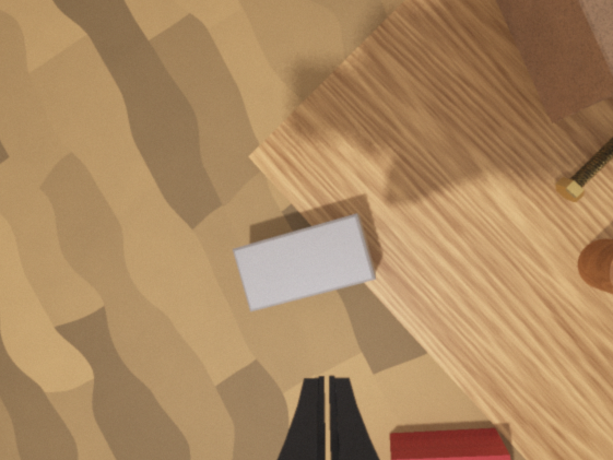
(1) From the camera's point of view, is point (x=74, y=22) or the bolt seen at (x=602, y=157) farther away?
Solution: point (x=74, y=22)
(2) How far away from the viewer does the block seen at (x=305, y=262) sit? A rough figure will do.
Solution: approx. 214 mm
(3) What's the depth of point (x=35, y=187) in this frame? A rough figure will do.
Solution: approx. 275 mm
